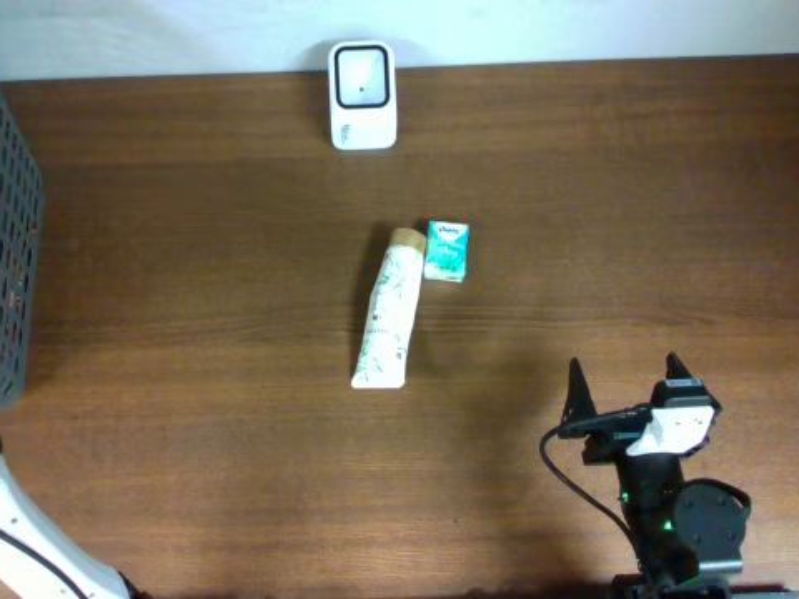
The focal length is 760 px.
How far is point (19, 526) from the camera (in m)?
0.589
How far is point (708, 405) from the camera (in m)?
0.714
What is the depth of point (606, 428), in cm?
70.2
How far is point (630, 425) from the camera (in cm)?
70.3
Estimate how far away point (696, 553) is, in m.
0.588
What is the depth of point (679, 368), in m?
0.751
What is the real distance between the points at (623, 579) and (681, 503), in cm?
14.3
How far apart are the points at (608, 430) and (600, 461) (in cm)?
6.0
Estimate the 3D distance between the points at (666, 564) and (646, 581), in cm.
2.2
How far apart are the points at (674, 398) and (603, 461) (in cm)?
10.1
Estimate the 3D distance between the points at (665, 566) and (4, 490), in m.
0.547
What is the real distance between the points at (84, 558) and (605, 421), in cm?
48.5
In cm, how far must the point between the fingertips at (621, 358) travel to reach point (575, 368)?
5.6
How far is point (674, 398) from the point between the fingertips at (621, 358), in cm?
6.5
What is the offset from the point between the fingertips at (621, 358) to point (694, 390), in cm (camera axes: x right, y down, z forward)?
5.5, 2.7, -4.4
